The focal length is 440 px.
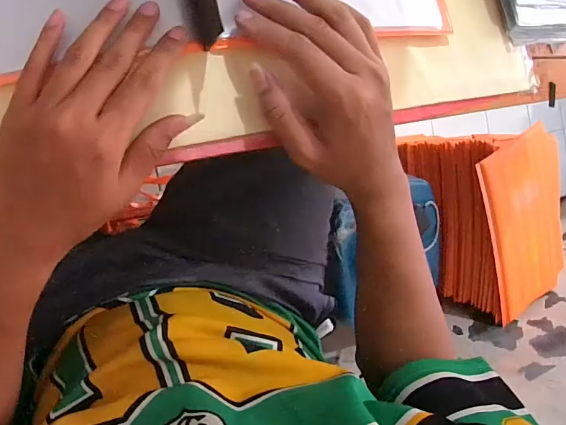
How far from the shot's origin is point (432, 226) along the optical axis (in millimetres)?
811

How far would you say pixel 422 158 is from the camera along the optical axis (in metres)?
1.049

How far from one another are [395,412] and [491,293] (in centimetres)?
69.5

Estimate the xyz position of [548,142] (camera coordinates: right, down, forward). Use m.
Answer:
(0.606, -0.132, 0.847)

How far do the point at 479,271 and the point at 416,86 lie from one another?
26.34 inches

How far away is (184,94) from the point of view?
296 millimetres

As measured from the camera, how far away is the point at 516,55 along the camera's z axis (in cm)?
44.1

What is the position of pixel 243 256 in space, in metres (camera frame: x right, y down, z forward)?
(-0.045, 0.050, 0.505)

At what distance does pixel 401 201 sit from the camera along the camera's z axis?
0.356 meters

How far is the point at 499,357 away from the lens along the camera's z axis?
72.2 cm

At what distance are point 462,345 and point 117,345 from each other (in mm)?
720

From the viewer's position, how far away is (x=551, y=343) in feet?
2.366

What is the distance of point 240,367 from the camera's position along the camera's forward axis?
33.1 cm

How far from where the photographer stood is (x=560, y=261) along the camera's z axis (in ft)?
3.034

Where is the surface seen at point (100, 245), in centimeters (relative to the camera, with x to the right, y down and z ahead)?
(-21.8, 4.2, 50.1)
